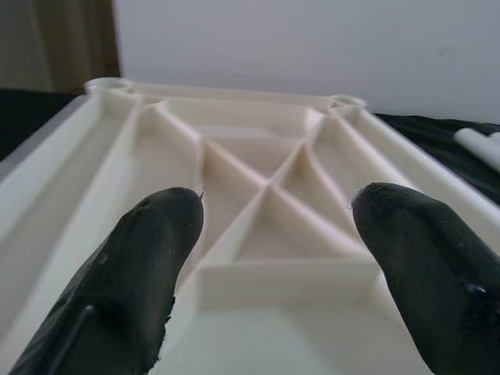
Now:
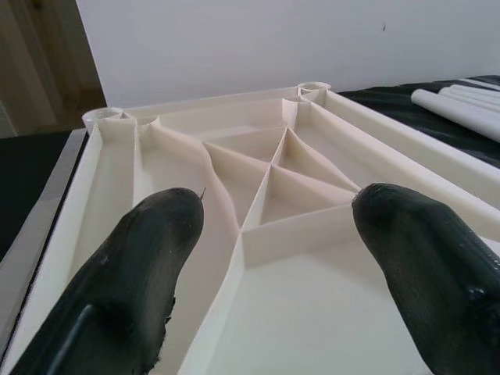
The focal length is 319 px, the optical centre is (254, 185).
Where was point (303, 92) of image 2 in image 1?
[334, 105]
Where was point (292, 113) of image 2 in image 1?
[315, 126]
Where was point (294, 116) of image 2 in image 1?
[316, 130]
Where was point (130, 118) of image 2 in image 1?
[137, 94]
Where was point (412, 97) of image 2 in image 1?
[457, 135]
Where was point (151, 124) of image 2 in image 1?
[155, 105]
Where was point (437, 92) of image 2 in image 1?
[487, 136]
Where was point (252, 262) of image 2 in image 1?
[205, 307]
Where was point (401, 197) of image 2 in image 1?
on the gripper
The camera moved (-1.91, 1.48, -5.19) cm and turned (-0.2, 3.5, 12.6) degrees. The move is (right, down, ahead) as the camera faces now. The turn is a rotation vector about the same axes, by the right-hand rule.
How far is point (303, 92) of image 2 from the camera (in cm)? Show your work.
Same point in image 1: (334, 105)
Lens distortion: small
Corrected for the turn = (334, 105) rotated by (0.2, -3.5, -12.6) degrees = (295, 92)
Parallax in x = 295 - 303 = -8 px, too small to triangulate
Estimated depth ~ 49.3 cm
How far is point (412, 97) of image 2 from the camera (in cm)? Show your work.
Same point in image 1: (457, 135)
Lens distortion: small
Corrected for the turn = (457, 135) rotated by (0.2, -3.5, -12.6) degrees = (416, 96)
Parallax in x = 416 - 412 = 4 px, too small to triangulate
Estimated depth ~ 55.3 cm
